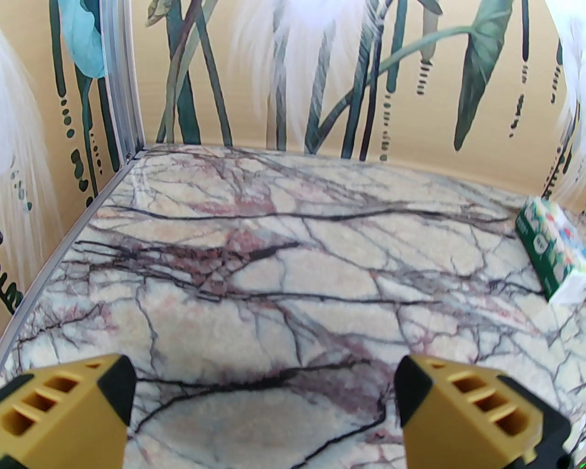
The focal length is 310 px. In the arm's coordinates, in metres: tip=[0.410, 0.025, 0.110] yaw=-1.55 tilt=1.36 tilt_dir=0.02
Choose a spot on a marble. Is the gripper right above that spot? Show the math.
Marble: pixel (265, 289)
Going straight down, the gripper lands at: (252, 428)
Gap right in the picture ≈ 0.011 m
Gap up in the picture ≈ 0.112 m
Picture right, in the arm's axes = (cos(yaw), sin(yaw)) = (cos(-1.55), sin(-1.55)) = (0.021, -1.000)
Picture up, in the arm's axes = (-sin(yaw), cos(yaw)) = (1.000, 0.021)
Move = gap right × picture right + gap up × picture up = 0.011 × (0.021, -1.000) + 0.112 × (1.000, 0.021) = (0.112, -0.009) m
Target = tip + move = (0.410, 0.025) + (0.112, -0.009) = (0.522, 0.016) m
Distance to move = √(0.112² + (-0.009)²) = 0.112 m
Lined up (within 0.02 m)? 0.112 ≥ 0.02, so no
